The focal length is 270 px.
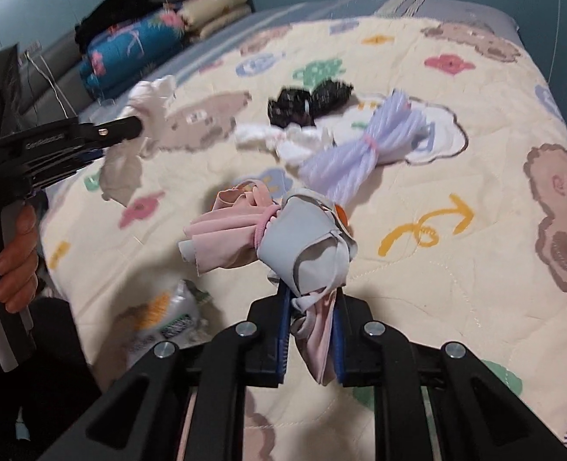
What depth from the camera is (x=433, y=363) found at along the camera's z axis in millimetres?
64

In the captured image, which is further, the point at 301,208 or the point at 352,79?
the point at 352,79

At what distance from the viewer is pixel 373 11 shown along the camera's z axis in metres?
0.774

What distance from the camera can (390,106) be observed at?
0.755 feet

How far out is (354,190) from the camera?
21.8 cm

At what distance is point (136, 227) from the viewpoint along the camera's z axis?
0.998ft

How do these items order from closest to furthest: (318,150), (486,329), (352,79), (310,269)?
1. (310,269)
2. (486,329)
3. (318,150)
4. (352,79)

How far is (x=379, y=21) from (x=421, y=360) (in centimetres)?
69.2

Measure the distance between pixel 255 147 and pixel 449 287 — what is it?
274 millimetres

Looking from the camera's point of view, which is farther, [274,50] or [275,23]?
[275,23]

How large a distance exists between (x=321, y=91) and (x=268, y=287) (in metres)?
0.259

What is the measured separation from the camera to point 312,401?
0.469ft

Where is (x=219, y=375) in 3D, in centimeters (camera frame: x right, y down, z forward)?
(-1.7, 3.8, 6.1)

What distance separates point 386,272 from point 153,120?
0.224 metres

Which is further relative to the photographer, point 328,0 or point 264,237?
point 328,0

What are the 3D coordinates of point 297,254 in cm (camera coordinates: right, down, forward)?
(0.5, 0.9, 9.9)

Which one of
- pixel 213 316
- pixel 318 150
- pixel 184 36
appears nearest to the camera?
pixel 213 316

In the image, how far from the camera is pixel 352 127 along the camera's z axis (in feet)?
0.939

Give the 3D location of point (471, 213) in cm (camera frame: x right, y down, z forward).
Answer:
(15.0, -1.1, 17.6)

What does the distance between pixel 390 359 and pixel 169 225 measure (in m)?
0.281

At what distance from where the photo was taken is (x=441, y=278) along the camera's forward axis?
0.160 m

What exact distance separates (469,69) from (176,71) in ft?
3.614

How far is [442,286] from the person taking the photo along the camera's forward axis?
15.6 cm
